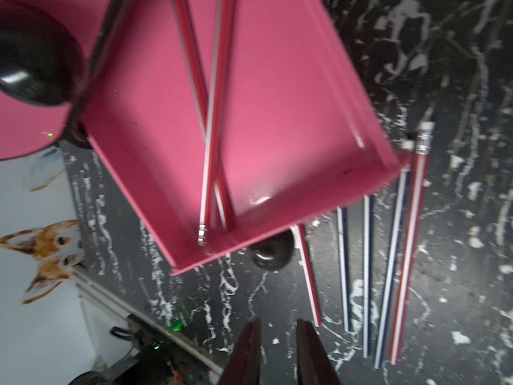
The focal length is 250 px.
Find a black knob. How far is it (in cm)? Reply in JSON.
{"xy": [27, 53], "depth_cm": 8.2}
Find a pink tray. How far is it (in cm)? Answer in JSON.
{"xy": [307, 153], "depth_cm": 14.5}
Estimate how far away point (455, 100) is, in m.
0.15
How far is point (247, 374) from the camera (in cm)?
6.7
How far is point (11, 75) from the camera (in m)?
0.08
